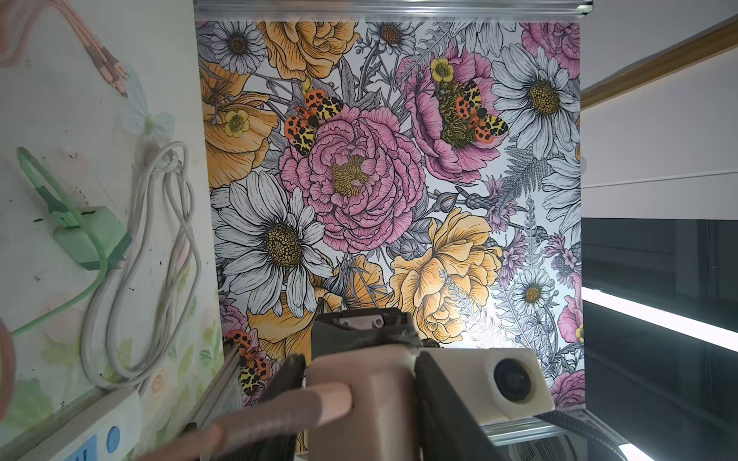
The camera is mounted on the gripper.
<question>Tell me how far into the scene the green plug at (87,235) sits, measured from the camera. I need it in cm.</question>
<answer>Its depth is about 23.4 centimeters.</answer>
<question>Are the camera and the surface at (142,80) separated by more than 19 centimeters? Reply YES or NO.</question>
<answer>YES</answer>
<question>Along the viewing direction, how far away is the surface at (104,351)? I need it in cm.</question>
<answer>Looks like 26.9 centimeters.</answer>
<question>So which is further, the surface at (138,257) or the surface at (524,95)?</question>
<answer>The surface at (524,95) lies farther out.</answer>
